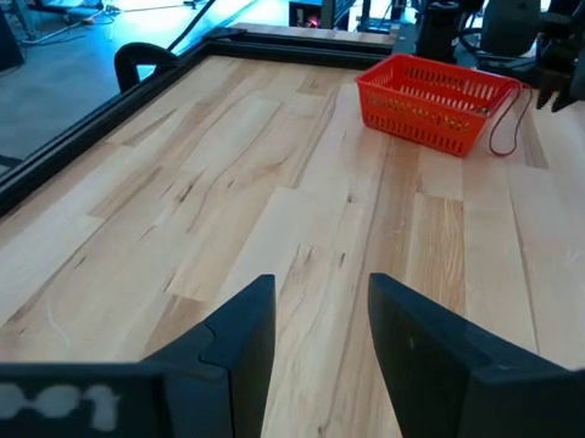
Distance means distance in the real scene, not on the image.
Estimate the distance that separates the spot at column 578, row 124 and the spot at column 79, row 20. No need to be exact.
Looks like 421 cm.
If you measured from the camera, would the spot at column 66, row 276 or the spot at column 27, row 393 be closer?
the spot at column 27, row 393
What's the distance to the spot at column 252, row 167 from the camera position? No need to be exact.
Maybe 41 cm.
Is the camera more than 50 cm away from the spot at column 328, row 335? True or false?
false
